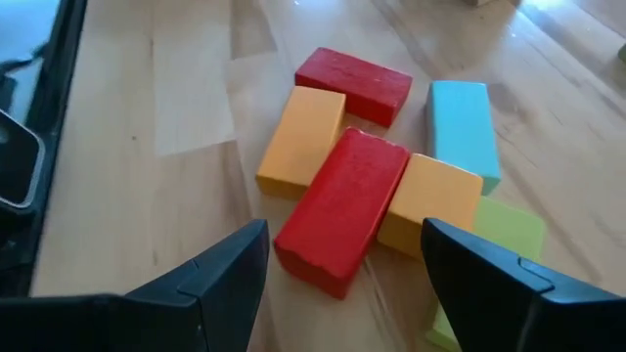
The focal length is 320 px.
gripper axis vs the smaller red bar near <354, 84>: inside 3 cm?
No

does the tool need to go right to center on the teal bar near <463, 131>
Yes

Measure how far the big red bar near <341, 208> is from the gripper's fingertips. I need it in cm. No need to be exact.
1 cm

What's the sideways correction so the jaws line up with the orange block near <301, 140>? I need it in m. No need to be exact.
0.02 m left

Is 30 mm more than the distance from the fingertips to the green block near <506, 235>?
No

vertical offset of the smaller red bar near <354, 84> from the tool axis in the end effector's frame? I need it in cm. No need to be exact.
4 cm up

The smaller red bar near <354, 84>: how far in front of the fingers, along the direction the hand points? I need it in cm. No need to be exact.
8 cm

